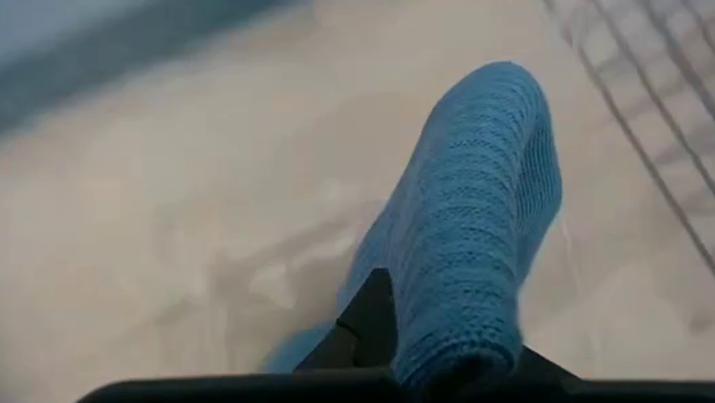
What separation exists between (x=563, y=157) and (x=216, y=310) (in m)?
0.19

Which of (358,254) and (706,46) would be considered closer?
(358,254)

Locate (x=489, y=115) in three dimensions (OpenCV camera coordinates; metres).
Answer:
(0.027, -0.018, 0.090)

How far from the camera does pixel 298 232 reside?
21.2 cm

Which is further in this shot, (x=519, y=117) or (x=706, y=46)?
(x=706, y=46)

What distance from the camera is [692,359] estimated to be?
0.21 meters

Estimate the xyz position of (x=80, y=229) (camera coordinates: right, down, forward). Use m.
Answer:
(-0.131, 0.013, 0.206)

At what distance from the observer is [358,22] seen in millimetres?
232

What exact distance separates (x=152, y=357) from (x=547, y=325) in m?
0.19

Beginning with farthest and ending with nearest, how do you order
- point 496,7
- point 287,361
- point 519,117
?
point 496,7 → point 287,361 → point 519,117

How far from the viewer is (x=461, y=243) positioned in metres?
0.07

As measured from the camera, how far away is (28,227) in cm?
20.4

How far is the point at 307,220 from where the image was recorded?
21.3cm

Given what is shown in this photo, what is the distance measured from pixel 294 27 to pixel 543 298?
0.616 feet

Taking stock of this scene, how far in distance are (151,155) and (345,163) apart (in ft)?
0.31

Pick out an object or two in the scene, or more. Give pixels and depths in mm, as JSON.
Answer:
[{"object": "teal-blue ribbed knit cloth", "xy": [471, 219], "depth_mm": 75}]

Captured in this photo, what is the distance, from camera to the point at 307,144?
0.22 m

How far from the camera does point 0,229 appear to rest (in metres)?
0.20
